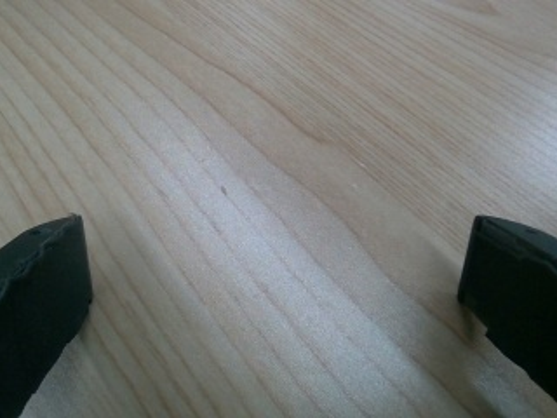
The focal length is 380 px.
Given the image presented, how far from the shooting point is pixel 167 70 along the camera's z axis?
4.98 inches

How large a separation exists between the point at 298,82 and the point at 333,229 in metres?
0.053

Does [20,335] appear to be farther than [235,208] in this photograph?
No

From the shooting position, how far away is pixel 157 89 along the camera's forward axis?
0.401ft

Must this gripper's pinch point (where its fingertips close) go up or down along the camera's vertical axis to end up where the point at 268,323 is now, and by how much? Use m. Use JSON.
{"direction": "down", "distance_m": 0.021}

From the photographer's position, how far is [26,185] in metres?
0.103

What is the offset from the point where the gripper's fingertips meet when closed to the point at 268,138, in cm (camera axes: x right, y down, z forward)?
(-0.1, -2.8, 0.4)

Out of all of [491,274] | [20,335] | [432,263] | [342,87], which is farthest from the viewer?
[342,87]

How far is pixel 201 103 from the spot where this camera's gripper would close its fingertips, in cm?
4.8

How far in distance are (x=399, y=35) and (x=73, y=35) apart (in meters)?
0.119

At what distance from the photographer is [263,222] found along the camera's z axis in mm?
104

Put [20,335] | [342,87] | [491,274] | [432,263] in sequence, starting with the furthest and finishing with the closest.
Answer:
[342,87]
[432,263]
[491,274]
[20,335]

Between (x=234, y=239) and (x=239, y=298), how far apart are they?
0.016 meters

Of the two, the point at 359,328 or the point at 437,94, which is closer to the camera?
the point at 359,328

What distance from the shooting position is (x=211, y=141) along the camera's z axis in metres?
0.115

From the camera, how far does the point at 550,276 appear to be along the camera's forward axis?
67 mm

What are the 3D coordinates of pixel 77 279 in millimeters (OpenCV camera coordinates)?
(-42, 15, 75)

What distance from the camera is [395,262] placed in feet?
0.335

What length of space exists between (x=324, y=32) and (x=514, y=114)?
6.9 centimetres

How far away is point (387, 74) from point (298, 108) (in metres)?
0.035

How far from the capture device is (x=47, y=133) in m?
0.112

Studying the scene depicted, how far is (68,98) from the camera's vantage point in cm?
11.8

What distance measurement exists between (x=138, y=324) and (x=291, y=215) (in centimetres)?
4.9

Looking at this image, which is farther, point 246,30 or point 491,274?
point 246,30

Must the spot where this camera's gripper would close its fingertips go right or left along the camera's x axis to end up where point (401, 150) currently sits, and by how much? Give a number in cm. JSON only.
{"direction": "right", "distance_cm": 3.9}

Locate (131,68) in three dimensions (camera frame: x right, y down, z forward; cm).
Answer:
(-5.1, -4.8, 12.6)

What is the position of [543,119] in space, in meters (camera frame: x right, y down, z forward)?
(0.084, -0.028, 0.128)
